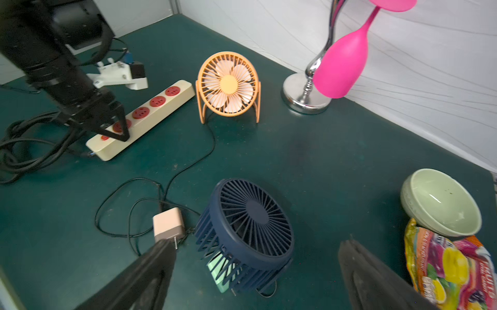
Q: With x increasing rightward, is the step dx from the image centre to the pale pink plug adapter positive?
A: No.
Q: If the photo were mistakenly rotated 180 degrees and then flipped left-to-right, which side of centre would the pale pink plug adapter be on, left or right?
A: Left.
Q: From the wrist camera's view, if the gripper slides left, is it moving toward or away from the orange desk fan?
A: Toward.
